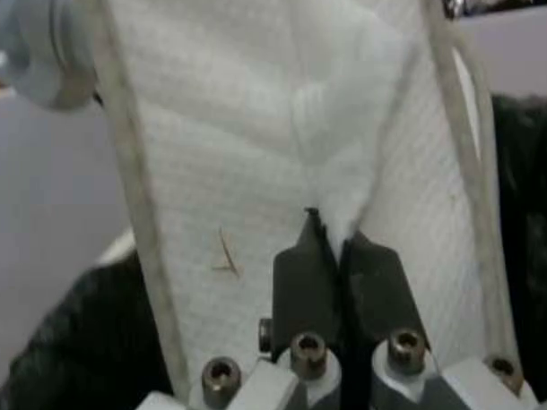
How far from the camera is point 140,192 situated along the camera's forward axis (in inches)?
6.37

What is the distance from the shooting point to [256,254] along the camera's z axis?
0.532ft

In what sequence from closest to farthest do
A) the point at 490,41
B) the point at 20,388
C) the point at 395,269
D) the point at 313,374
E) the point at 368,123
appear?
the point at 313,374
the point at 395,269
the point at 368,123
the point at 20,388
the point at 490,41

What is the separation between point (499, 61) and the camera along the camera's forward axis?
66.6cm

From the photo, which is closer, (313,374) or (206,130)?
(313,374)

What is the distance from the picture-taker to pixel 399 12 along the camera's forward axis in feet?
0.550

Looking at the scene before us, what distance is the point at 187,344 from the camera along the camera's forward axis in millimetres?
160

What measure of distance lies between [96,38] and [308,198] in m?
0.086

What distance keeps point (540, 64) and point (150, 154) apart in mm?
705

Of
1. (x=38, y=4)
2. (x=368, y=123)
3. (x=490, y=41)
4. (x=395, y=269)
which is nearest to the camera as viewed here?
(x=395, y=269)

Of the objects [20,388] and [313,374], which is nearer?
[313,374]

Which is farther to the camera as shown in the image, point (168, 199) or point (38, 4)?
point (38, 4)

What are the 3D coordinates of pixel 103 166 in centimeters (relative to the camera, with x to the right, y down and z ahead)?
(-24.8, -4.2, 65.0)

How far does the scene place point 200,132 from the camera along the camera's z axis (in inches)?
6.44

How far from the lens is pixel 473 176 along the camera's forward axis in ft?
0.562

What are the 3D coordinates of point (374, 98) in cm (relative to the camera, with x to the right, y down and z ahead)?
(3.4, -2.7, 14.8)

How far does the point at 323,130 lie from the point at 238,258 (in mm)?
47

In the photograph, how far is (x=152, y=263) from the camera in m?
0.160

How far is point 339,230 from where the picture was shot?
0.422ft

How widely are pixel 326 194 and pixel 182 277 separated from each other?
0.197 ft

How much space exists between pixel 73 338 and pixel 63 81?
16.2 centimetres

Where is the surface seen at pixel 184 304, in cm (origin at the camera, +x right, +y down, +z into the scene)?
(-3.3, 2.8, 16.2)

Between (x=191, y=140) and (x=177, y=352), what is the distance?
5.9 cm
